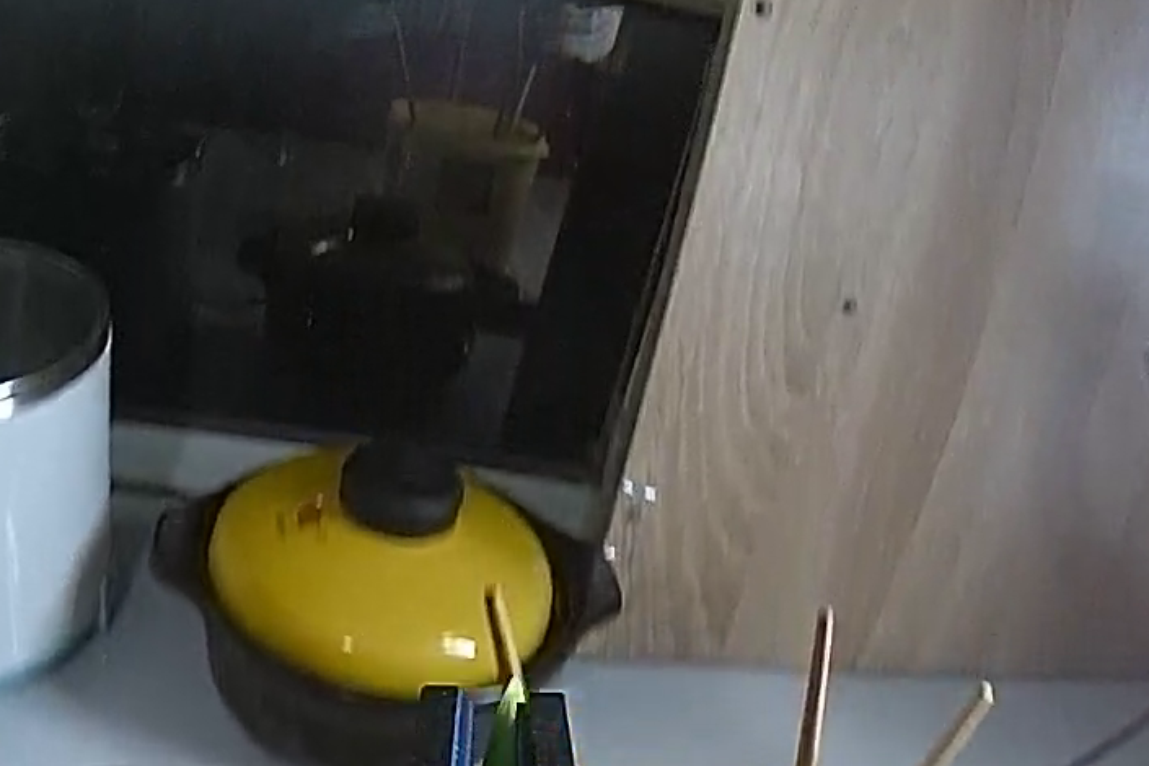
Q: Suppose the image is cut down the middle and the two halves trade places. Would the yellow lid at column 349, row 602 then sit in the right-hand half?
A. yes
B. no
A: A
Q: Which way does the yellow lid travel if it's shoved inward, toward the photo's middle, right or left?
A. left
B. right
A: B
